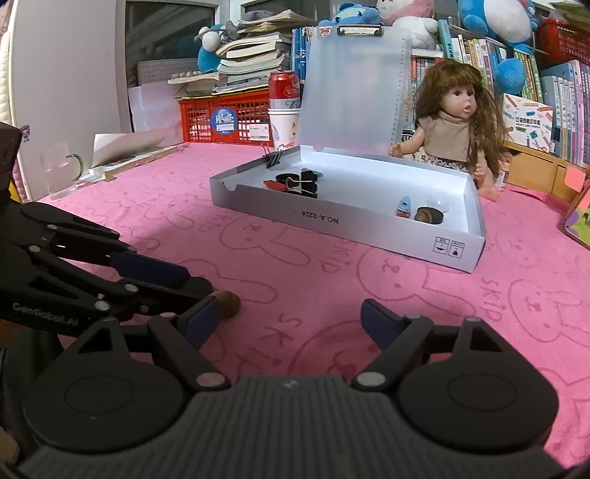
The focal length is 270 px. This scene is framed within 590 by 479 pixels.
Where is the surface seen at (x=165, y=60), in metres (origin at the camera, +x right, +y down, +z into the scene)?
(-0.392, -0.540, 0.658)

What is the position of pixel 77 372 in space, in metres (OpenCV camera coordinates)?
(-0.053, 0.034, 0.046)

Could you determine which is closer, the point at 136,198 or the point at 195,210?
the point at 195,210

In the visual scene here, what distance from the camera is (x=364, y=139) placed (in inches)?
19.09

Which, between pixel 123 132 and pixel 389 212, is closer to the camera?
pixel 389 212

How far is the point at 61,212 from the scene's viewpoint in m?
0.159

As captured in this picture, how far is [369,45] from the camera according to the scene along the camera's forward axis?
1.458 feet

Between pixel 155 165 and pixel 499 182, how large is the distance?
0.692 meters

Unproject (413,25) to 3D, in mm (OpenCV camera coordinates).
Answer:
(268, -462, 429)

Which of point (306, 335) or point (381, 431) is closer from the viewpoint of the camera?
point (381, 431)

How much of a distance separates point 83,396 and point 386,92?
22.05 inches

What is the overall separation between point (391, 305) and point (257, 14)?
2.757 ft

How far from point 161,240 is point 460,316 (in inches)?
10.81

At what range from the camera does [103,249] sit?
15.7cm

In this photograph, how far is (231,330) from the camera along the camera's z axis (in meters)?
0.161

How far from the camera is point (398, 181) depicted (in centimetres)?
38.5

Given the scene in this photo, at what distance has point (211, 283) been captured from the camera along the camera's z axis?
20.0 centimetres

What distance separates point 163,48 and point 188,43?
0.341 feet

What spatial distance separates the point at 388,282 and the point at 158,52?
2.917ft

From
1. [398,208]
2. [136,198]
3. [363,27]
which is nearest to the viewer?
[398,208]

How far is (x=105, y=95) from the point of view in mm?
526

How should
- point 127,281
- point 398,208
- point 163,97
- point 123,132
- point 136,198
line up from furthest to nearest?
1. point 163,97
2. point 123,132
3. point 136,198
4. point 398,208
5. point 127,281

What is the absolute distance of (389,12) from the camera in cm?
46.3
